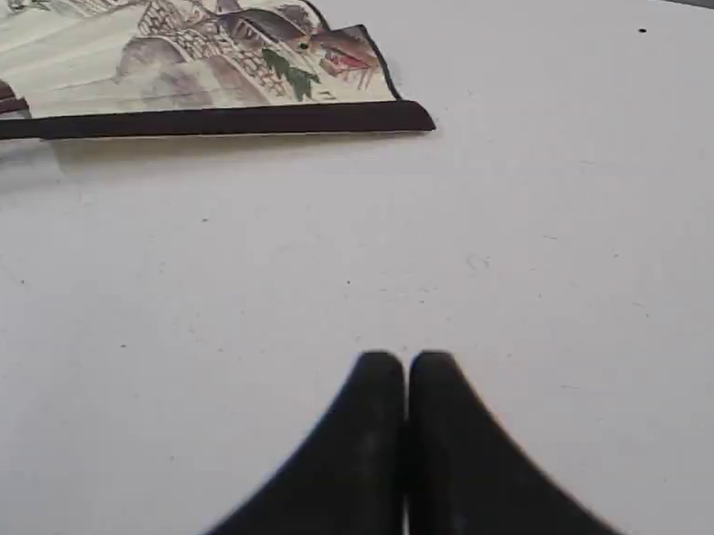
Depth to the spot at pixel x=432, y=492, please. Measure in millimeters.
81 millimeters
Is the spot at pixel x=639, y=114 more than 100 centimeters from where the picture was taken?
no
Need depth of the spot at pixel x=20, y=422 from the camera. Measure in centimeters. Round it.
30 centimeters
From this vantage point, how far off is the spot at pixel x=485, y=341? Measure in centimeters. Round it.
35 centimeters
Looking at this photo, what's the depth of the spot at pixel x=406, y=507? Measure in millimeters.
103 millimeters
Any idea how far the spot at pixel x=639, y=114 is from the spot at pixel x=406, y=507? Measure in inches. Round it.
18 inches
